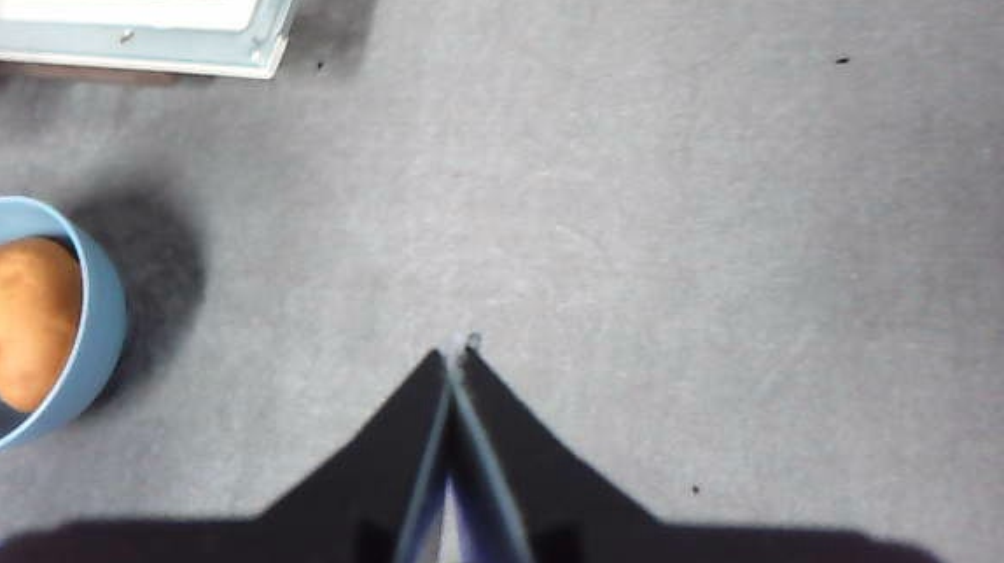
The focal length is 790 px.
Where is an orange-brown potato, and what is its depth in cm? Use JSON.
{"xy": [21, 291], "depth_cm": 35.9}
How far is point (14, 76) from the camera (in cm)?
47.7
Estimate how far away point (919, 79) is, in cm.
32.0
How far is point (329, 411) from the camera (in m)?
0.36
